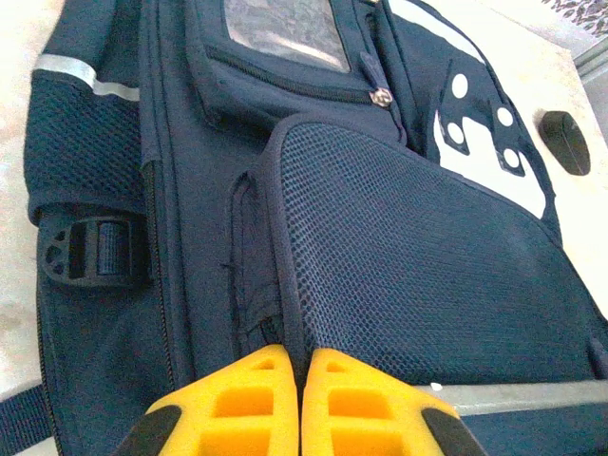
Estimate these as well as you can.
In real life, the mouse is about 3.9 inches long.
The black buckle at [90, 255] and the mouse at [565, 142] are 21.7 inches apart.
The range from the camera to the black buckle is 6.3 inches.
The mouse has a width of 1.9 inches.
